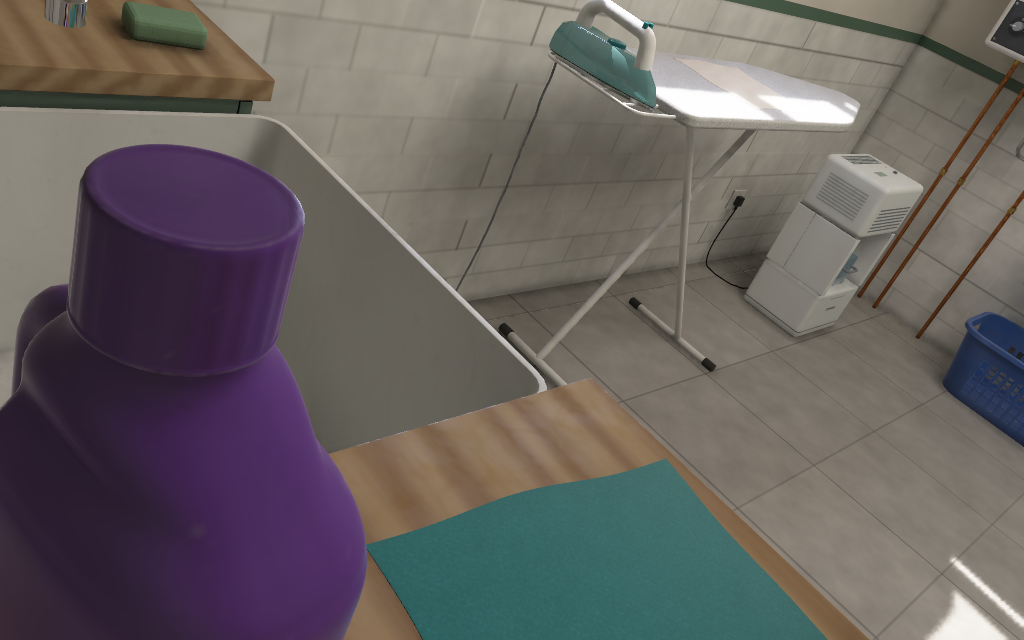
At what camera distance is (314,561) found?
24.3 cm

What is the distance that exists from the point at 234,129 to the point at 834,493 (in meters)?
1.996

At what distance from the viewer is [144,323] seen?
0.704ft

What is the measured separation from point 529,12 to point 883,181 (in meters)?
1.542

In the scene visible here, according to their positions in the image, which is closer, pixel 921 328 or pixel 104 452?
pixel 104 452

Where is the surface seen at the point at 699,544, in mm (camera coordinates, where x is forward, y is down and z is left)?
(626, 166, -138)

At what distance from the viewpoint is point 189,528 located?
225mm

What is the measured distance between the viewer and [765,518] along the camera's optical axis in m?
2.204

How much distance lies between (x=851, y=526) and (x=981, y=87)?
204.1cm

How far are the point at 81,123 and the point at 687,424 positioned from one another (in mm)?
1874

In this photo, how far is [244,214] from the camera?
22.5 cm

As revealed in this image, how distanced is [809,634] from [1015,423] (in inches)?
124.17

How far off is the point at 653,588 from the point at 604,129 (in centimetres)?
205.5

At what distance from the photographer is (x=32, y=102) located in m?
0.903

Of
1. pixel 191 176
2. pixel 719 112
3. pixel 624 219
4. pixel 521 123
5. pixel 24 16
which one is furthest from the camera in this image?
pixel 624 219

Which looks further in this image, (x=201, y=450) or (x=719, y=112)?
(x=719, y=112)

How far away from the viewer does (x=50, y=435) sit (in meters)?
0.238

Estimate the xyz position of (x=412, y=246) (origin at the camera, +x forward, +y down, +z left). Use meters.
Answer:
(2.254, -0.195, 0.265)

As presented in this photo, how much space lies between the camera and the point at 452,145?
2.117 m

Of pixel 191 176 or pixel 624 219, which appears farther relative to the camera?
pixel 624 219

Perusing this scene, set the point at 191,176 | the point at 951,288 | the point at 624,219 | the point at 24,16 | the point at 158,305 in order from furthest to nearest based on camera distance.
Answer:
the point at 951,288, the point at 624,219, the point at 24,16, the point at 191,176, the point at 158,305

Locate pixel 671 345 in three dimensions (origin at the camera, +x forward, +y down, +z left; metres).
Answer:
(2.791, 0.084, -0.525)

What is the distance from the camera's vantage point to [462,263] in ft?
8.003
